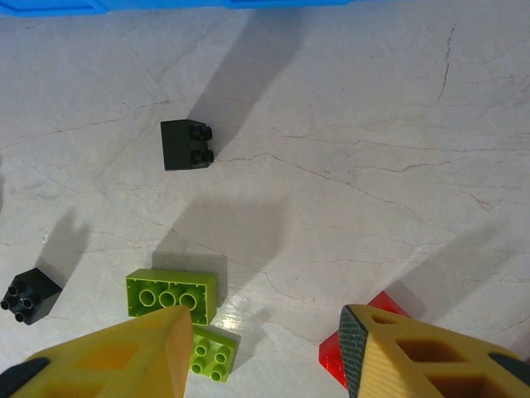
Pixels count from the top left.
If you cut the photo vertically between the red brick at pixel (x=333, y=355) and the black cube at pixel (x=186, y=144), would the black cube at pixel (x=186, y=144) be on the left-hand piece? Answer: yes
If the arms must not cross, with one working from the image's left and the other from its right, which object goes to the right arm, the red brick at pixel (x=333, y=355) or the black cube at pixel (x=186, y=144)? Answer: the red brick
